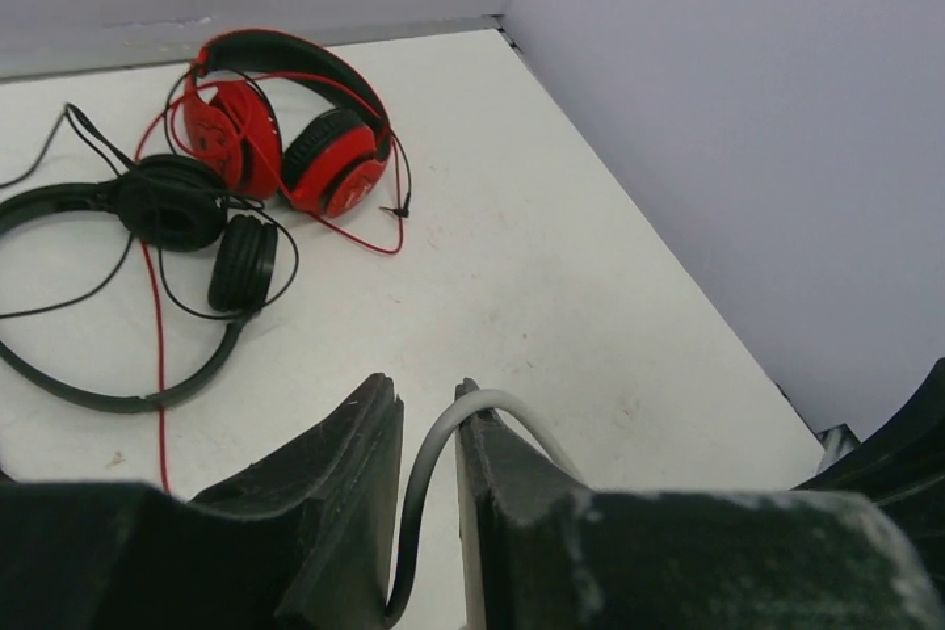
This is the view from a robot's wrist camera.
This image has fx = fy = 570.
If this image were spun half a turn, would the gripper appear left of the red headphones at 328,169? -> yes
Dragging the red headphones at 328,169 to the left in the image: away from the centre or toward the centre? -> away from the centre
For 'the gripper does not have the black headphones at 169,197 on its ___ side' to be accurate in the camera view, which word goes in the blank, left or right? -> right
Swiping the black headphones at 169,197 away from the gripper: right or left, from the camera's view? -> left
